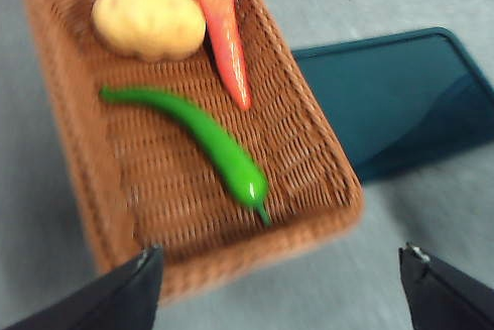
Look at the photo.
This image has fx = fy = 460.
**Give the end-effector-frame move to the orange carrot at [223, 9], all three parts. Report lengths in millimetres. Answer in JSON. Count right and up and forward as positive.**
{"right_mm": -54, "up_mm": 60, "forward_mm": 318}

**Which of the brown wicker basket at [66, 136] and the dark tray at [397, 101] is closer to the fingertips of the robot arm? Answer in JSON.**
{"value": "brown wicker basket"}

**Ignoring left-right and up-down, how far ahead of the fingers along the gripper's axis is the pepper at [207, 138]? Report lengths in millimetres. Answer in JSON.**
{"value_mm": 237}

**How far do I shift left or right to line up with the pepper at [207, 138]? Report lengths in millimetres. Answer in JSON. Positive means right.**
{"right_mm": -61}

